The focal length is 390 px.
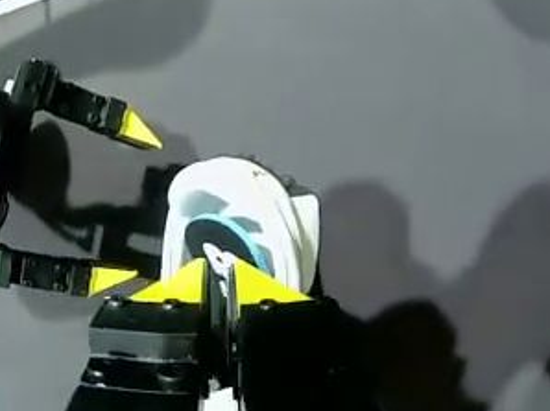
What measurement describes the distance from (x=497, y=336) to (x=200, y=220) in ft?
0.773

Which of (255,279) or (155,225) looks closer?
(255,279)

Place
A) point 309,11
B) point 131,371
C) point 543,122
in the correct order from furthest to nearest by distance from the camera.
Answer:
point 309,11 > point 543,122 > point 131,371

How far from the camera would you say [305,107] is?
1.039ft

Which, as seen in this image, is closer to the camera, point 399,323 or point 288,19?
point 399,323

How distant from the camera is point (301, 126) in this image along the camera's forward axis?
31.5cm

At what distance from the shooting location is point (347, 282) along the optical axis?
0.287 m

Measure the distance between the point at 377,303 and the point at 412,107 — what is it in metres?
0.155

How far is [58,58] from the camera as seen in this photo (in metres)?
0.397

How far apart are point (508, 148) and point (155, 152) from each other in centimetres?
30.4

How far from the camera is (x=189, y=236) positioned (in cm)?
21.6

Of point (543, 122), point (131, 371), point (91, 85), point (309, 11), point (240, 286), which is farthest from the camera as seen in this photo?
point (91, 85)

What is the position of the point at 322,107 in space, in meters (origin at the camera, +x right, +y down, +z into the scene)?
(0.039, -0.079, 0.313)

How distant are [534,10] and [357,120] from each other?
0.217 m

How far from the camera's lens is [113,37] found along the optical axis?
0.380 meters

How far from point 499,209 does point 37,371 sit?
0.448m

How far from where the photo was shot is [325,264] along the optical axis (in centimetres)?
29.3

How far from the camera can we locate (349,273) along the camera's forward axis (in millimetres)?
288

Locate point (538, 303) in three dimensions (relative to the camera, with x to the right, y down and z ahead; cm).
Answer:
(20.4, 8.8, 24.9)

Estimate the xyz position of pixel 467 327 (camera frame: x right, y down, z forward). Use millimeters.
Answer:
(144, 98, 261)

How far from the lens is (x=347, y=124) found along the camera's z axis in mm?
306

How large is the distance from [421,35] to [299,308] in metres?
0.294

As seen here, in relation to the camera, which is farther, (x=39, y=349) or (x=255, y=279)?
(x=39, y=349)
